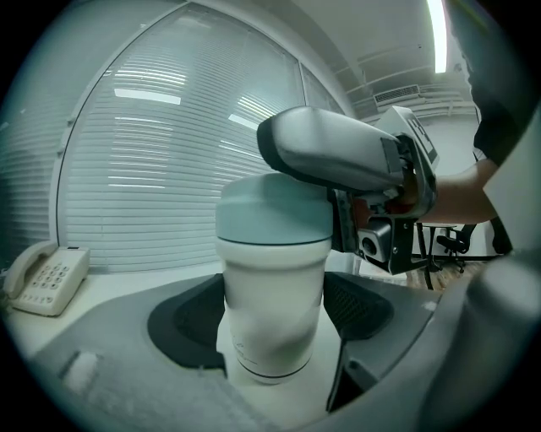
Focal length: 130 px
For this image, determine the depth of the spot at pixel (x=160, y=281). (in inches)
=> 10.8 inches.
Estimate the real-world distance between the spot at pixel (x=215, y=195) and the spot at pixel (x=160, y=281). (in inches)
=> 12.8 inches.
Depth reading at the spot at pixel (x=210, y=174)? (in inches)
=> 15.9 inches.
